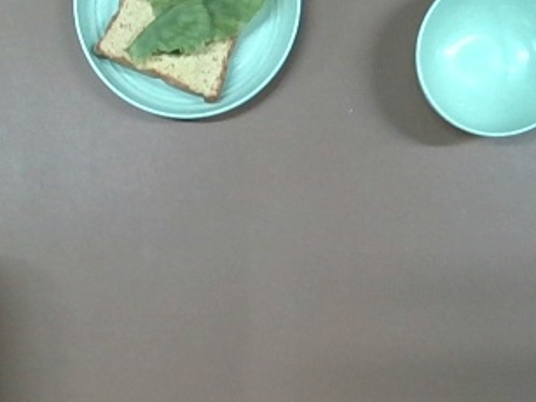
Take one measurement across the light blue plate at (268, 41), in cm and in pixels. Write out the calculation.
Real size ≈ 19.9 cm
Opposite edges: (74, 0), (301, 0)
Size in the image = 301 − 74 = 227 px
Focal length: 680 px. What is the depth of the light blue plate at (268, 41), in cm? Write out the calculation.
Depth = focal length × real size ÷ size in the image = 680 × 19.9 ÷ 227 = 59.6 cm
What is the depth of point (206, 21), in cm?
57.2
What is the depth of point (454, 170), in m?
0.614
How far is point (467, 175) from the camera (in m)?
0.614
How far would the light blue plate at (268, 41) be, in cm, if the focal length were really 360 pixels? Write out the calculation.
Depth = focal length × real size ÷ size in the image = 360 × 19.9 ÷ 227 = 31.6 cm
